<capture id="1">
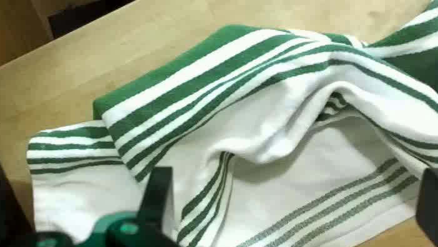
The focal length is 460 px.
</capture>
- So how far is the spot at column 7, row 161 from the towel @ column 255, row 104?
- 23.6 cm.
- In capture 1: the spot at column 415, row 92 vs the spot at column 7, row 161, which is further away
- The spot at column 7, row 161.
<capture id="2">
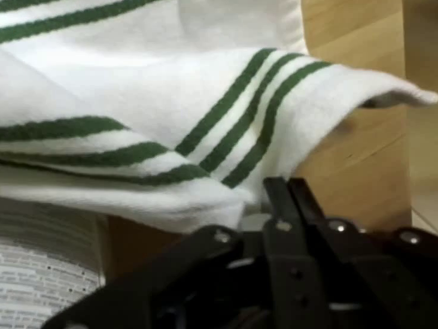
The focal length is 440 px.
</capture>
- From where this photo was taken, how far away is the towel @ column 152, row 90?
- 19.2 cm.
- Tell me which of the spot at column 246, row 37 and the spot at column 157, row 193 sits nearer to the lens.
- The spot at column 157, row 193.
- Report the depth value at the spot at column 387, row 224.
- 37.5 cm.
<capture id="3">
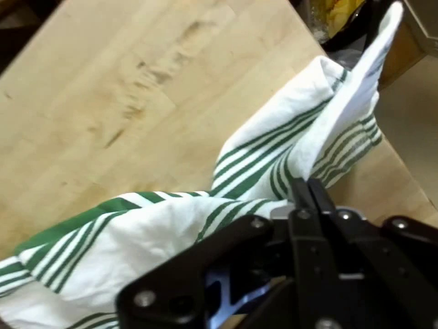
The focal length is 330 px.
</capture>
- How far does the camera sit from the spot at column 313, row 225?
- 11.7 cm.
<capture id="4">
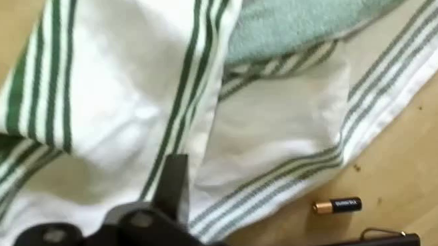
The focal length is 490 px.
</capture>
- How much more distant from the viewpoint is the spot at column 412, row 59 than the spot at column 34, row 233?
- 32.7 cm.
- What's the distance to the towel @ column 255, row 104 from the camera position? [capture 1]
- 33.8 cm.
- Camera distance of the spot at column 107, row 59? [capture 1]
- 39.9 cm.
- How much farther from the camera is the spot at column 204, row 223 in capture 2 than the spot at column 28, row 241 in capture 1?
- 6.0 cm.
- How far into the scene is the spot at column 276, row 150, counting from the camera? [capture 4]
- 40.9 cm.
